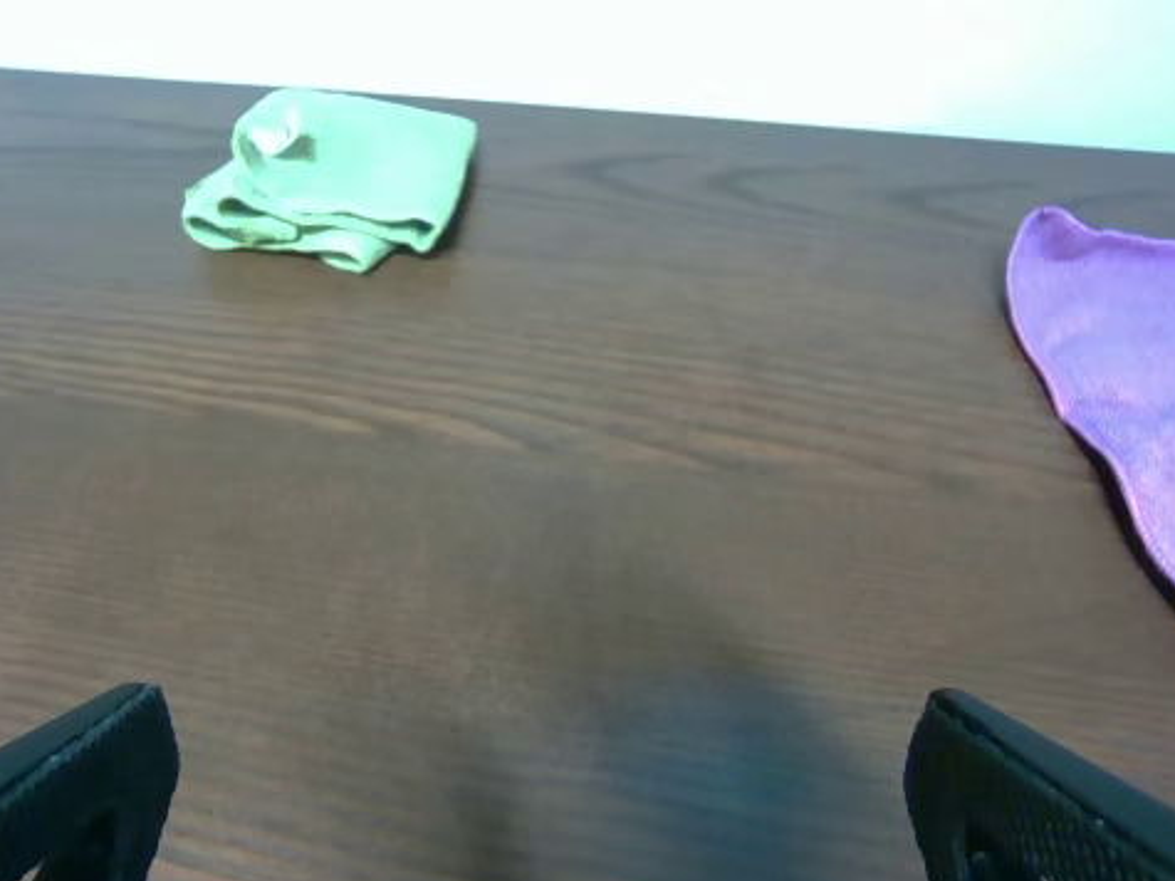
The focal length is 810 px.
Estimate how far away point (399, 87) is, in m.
0.596
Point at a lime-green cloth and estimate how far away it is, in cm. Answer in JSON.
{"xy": [340, 181], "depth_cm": 42.5}
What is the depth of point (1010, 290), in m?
0.399
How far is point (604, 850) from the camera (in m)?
0.216
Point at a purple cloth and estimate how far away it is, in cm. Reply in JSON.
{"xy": [1168, 325], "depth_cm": 40.0}
